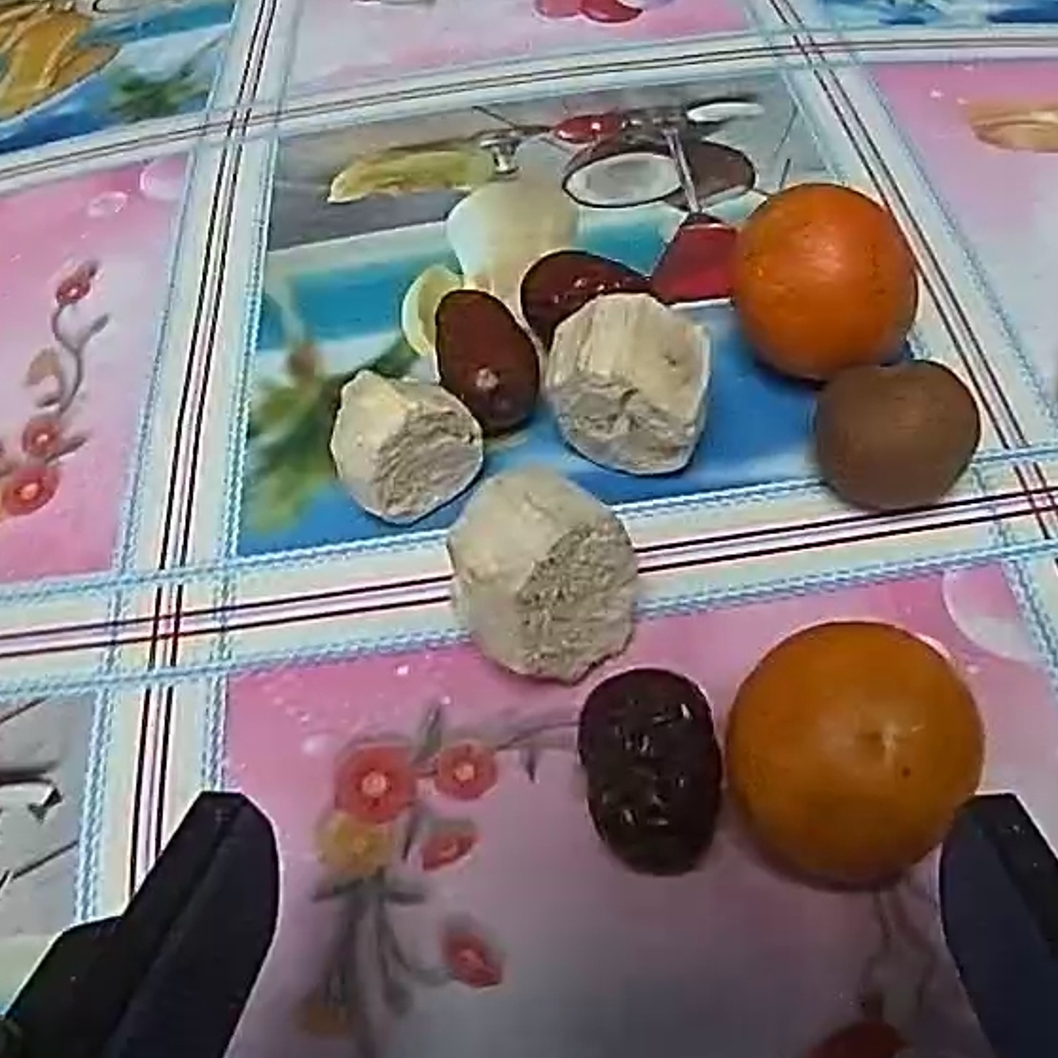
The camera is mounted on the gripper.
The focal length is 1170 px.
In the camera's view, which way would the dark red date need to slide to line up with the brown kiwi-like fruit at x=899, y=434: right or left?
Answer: Right
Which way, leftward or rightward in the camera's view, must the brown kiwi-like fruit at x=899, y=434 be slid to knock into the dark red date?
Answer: Leftward
